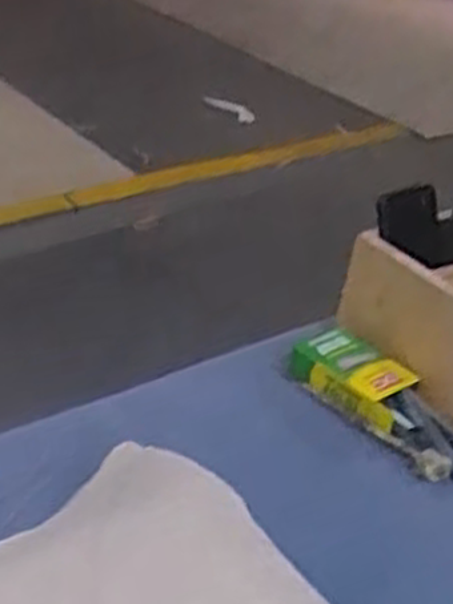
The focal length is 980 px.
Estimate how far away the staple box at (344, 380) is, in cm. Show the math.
Endpoints: (291, 350), (417, 428)
Actual size ~ 14.8 cm
Size in the image = sqrt((417 - 291)**2 + (428 - 350)**2) = 148 px
Depth = focal length * actual size / size in the image = 980 * 14.8 / 148 = 98.0 cm
